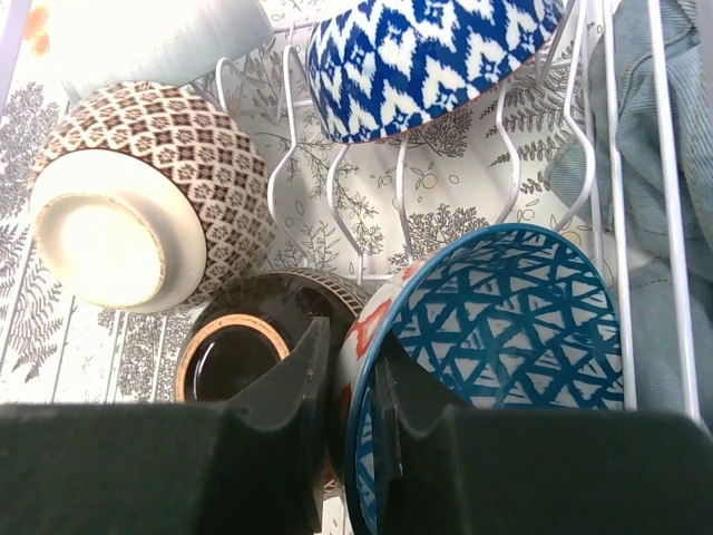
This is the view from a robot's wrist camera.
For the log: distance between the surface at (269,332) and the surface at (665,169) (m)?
About 0.144 meters.
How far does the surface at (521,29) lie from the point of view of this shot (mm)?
About 154 millimeters.
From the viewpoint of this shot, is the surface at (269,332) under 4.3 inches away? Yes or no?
No.
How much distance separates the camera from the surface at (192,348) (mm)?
About 175 millimeters.
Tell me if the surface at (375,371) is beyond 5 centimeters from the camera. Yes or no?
Yes.
